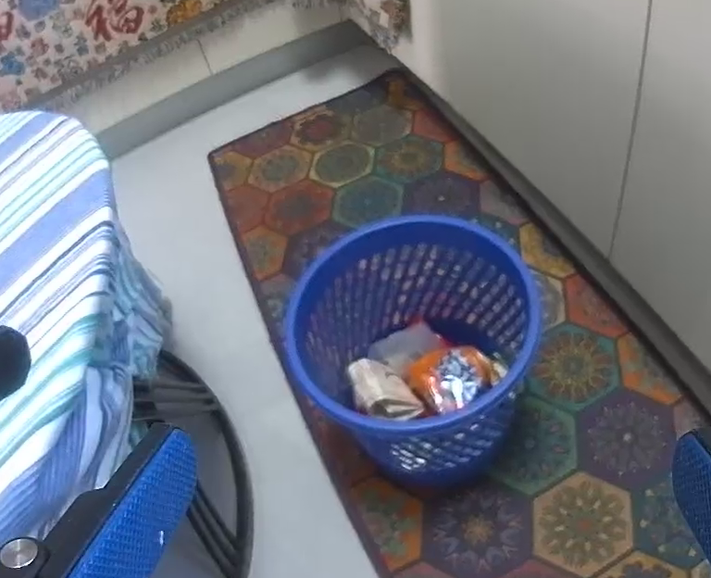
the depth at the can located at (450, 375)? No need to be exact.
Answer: around 66 centimeters
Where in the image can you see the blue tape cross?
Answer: not in frame
